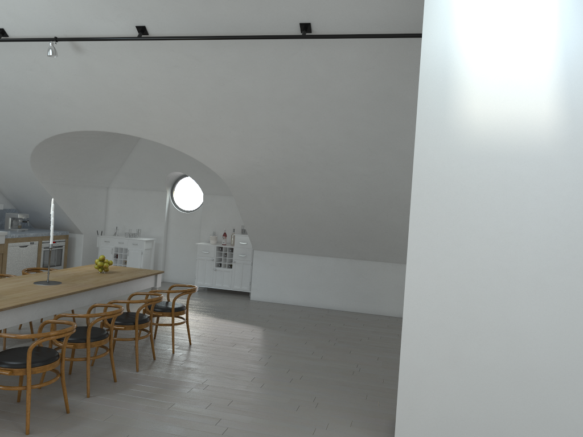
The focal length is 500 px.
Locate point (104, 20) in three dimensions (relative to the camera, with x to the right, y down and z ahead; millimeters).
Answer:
(-2113, -2064, 5702)

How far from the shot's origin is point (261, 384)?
16.2 ft

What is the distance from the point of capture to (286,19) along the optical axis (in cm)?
523

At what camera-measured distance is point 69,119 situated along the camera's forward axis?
7226 millimetres

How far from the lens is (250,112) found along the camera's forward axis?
6.41 meters

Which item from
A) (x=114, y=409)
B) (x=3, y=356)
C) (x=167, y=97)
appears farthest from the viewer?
(x=167, y=97)

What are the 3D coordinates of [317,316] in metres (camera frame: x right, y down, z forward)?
(0.42, 1.84, 8.18)

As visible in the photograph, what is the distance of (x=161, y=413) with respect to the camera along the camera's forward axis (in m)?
4.12

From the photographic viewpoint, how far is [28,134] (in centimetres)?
770

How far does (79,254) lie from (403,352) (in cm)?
816

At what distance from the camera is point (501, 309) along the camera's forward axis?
3448 mm

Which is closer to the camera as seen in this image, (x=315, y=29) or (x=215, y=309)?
(x=315, y=29)

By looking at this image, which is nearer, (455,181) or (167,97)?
(455,181)

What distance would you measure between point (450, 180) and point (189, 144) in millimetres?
4464

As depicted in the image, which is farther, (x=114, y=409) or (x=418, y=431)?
(x=114, y=409)

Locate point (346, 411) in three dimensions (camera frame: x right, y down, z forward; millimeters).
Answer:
(482, 1823, 4427)

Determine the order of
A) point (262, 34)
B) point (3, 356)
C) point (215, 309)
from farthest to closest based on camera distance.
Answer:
1. point (215, 309)
2. point (262, 34)
3. point (3, 356)

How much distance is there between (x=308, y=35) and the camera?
5164 millimetres

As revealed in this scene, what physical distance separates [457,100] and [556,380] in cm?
200

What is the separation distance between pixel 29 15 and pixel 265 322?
5036mm

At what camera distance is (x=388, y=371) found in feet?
18.4

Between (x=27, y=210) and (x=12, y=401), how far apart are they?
20.9 feet

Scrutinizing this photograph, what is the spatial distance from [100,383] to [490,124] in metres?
4.02
